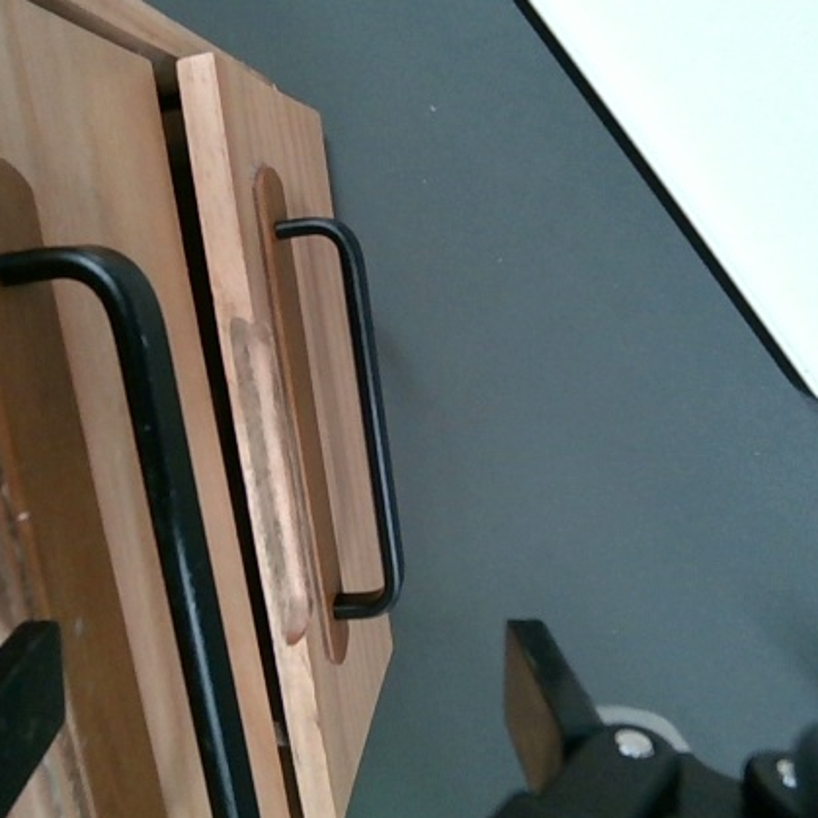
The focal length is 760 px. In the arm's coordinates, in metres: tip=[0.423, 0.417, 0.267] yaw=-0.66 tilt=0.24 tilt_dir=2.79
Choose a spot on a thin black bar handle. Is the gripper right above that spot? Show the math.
Thin black bar handle: at (122, 286)
Going straight down, the gripper lands at: (388, 432)
Offset right in the picture ≈ -0.032 m
Offset up in the picture ≈ 0.071 m
Picture right, in the arm's axes = (cos(yaw), sin(yaw)) = (cos(-0.66), sin(-0.66)) = (0.790, -0.613)
Picture up, in the arm's axes = (-sin(yaw), cos(yaw)) = (0.613, 0.790)
Move = offset right * picture right + offset up * picture up = -0.032 * (0.790, -0.613) + 0.071 * (0.613, 0.790) = (0.018, 0.076) m
Goal = tip + move = (0.423, 0.417) + (0.018, 0.076) = (0.441, 0.493) m
Distance to move = sqrt(0.018^2 + 0.076^2) = 0.078 m
Lined up (within 0.02 m)? 0.078 >= 0.02, so no
